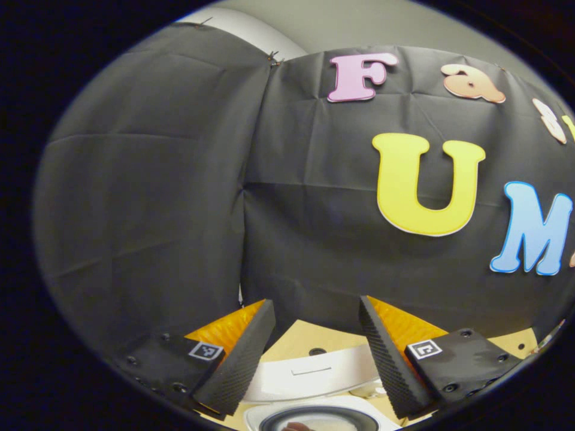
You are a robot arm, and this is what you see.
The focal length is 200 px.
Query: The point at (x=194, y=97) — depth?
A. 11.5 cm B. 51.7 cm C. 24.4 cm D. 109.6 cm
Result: B
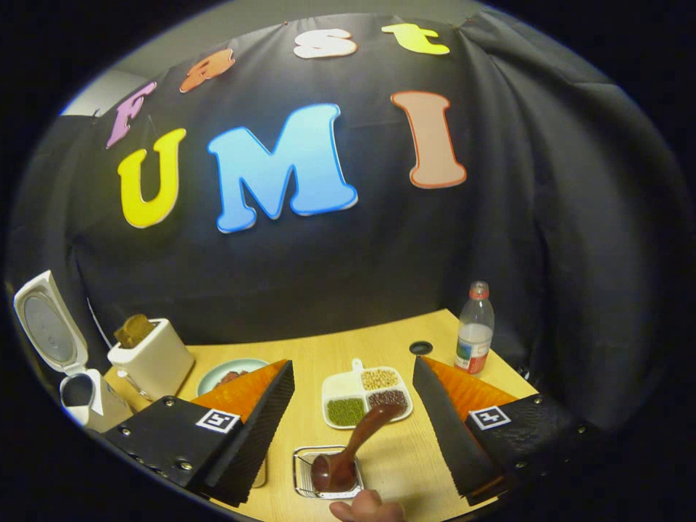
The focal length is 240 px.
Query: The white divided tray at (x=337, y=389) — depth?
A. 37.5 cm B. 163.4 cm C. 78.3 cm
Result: A
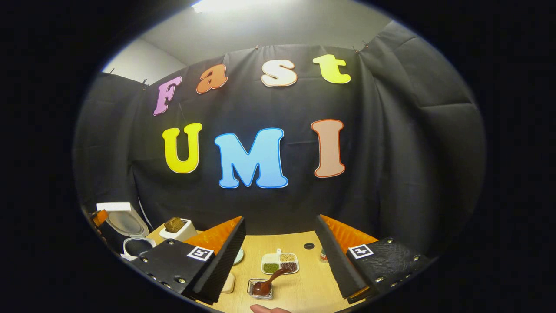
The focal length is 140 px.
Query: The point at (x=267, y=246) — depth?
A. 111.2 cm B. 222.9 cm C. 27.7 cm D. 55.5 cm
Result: D
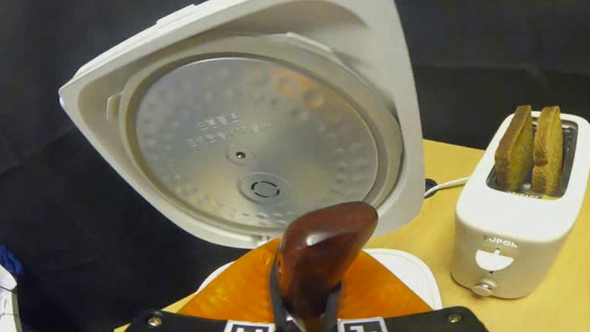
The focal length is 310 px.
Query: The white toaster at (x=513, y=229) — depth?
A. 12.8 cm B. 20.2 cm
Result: B
